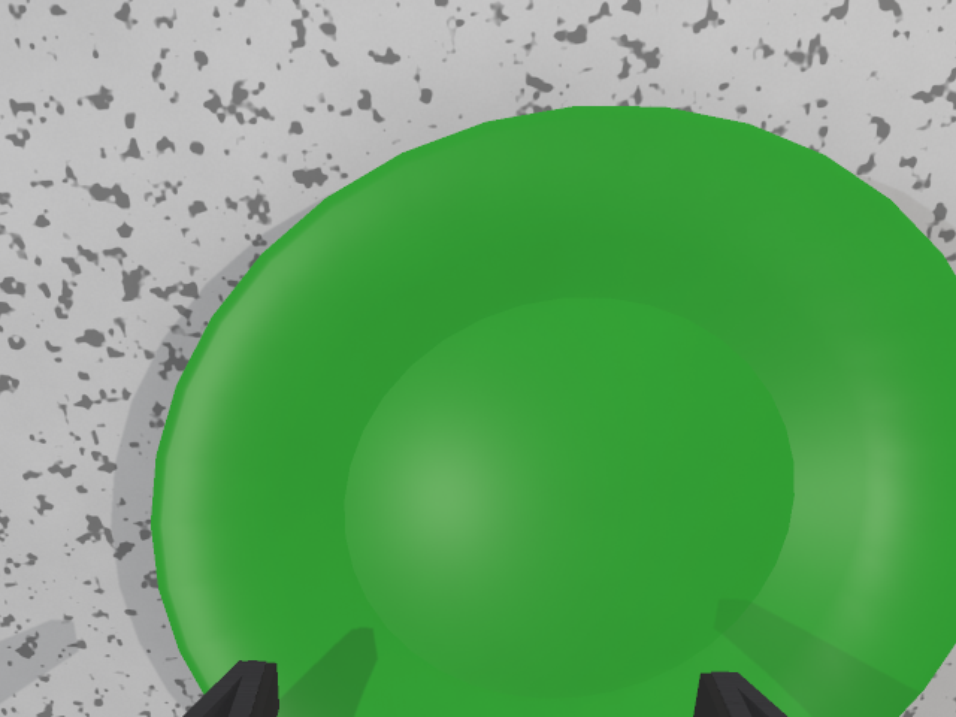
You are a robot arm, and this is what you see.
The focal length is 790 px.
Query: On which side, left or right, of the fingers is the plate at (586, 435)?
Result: right
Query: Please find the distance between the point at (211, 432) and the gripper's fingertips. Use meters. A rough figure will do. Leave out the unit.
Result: 0.10
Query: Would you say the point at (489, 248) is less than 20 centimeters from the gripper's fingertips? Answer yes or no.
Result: Yes
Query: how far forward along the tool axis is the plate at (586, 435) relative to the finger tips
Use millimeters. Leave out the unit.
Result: 88
